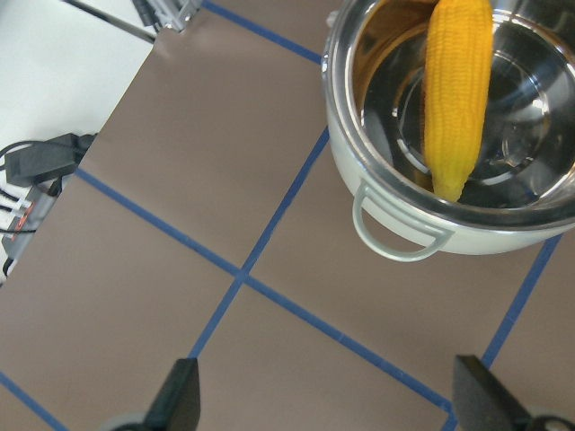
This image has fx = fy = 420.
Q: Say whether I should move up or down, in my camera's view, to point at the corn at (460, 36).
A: Up.
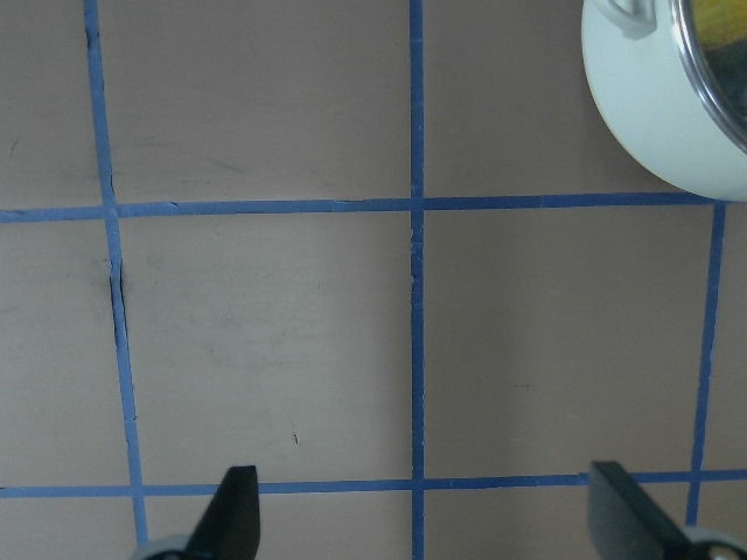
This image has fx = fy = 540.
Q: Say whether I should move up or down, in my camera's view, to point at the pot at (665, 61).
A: Up.
